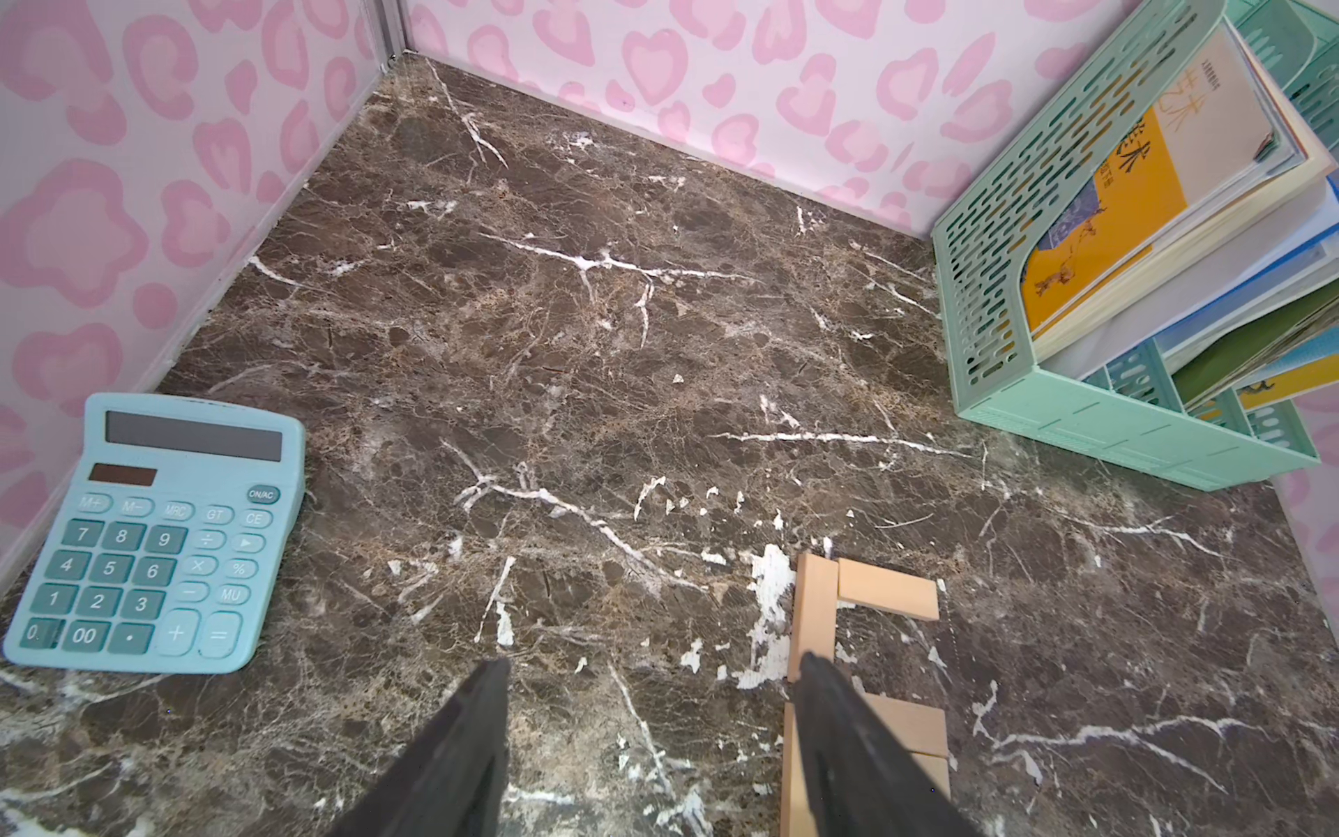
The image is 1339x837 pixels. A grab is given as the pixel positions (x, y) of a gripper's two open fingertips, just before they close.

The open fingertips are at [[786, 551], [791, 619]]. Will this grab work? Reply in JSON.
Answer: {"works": false, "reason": "finger_hits_object"}

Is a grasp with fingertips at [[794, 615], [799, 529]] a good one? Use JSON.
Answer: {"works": false, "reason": "finger_hits_object"}

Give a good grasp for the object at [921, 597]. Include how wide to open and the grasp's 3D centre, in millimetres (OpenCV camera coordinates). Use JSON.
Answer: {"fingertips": [[858, 552], [864, 622]], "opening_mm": 52, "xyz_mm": [170, 129, 383]}

